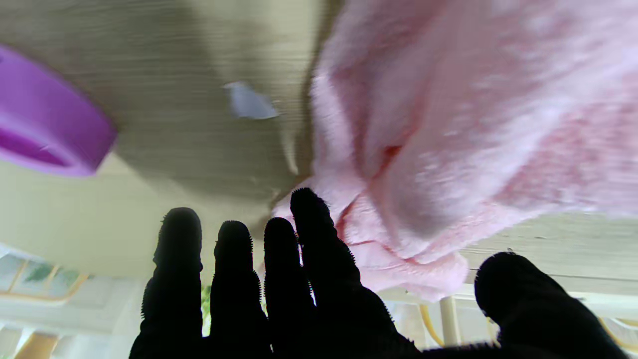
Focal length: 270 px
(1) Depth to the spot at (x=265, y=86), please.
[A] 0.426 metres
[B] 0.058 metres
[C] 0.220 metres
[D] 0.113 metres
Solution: [D]
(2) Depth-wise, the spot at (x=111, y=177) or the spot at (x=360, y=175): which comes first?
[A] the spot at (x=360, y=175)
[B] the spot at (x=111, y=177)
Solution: [A]
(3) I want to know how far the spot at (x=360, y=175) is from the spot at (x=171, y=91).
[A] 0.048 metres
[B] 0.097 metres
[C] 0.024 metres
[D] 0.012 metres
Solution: [B]
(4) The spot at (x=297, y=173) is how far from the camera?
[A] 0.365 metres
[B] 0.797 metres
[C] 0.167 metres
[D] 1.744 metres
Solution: [C]
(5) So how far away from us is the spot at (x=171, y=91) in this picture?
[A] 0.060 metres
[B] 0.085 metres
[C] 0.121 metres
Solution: [C]
